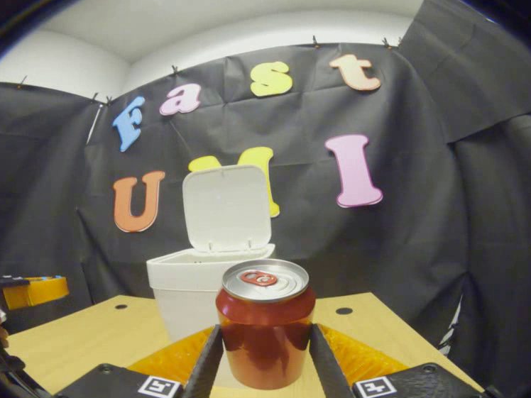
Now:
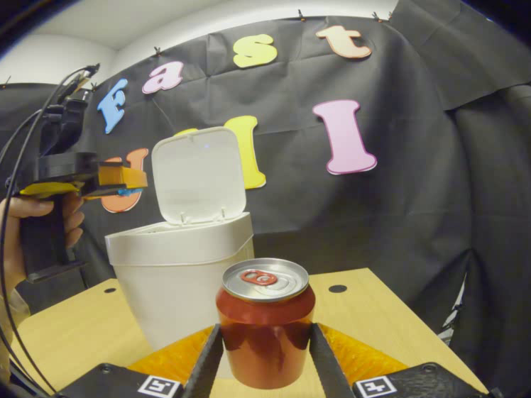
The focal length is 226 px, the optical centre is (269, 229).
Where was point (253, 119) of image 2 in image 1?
[269, 151]
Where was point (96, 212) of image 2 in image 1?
[108, 230]
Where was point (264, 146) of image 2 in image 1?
[279, 178]
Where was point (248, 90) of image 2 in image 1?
[264, 120]
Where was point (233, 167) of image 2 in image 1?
[259, 202]
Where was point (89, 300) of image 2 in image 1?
[99, 316]
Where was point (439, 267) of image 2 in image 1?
[437, 290]
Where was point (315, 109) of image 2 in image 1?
[327, 143]
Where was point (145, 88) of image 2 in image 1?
[162, 109]
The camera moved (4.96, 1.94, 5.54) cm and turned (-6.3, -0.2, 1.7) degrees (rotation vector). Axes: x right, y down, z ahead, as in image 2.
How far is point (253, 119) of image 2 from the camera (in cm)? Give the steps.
Same point in image 1: (269, 151)
Lens distortion: too large to triangulate
Estimated depth ≈ 73.7 cm
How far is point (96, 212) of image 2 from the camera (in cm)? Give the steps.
Same point in image 1: (108, 230)
Lens distortion: too large to triangulate
Estimated depth ≈ 87.8 cm
